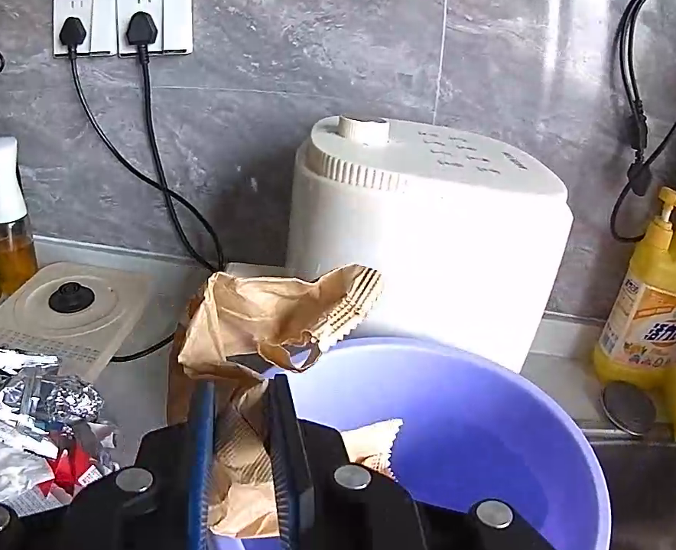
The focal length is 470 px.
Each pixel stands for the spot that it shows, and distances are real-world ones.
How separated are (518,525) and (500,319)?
247 millimetres

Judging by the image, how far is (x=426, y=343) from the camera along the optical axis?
0.281 meters

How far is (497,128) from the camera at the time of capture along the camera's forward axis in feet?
1.533

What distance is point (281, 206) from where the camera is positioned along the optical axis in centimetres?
52.5

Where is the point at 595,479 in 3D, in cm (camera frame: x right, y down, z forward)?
(13.5, 9.9, 19.5)

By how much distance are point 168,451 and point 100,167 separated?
1.728ft

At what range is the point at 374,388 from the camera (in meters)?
0.279

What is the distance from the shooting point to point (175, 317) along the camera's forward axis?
1.749 feet

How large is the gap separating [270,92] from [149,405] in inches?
13.43

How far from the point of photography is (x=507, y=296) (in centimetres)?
29.1

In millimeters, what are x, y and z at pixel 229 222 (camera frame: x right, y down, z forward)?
(-127, -62, 537)

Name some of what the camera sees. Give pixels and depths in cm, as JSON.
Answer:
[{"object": "purple basin", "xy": [526, 433], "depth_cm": 25.1}]

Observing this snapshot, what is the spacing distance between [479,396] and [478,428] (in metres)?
0.022

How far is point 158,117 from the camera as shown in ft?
1.575

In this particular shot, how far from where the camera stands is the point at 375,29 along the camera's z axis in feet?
1.404

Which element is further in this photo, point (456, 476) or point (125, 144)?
point (125, 144)

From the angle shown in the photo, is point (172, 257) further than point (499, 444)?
Yes

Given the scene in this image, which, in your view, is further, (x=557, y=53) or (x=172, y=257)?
(x=172, y=257)
